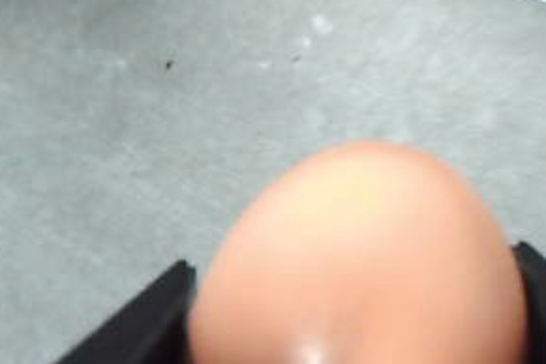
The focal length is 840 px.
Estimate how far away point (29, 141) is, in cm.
35.8
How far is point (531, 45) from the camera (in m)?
0.347
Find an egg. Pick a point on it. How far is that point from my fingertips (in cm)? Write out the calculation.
Where the fingertips would meet: pixel (353, 279), depth ≈ 12.3 cm
Egg: pixel (359, 321), depth ≈ 8.4 cm
Ahead = object depth - fingertip depth = 8.4 - 12.3 = -3.9 cm
Right of the fingertips ≈ 0.0 cm
Down from the fingertips ≈ -0.5 cm
Straight-line distance = √(ahead² + right² + down²) = √((-3.9)² + 0.0² + (-0.5)²) = 3.9 cm
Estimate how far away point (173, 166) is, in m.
0.346
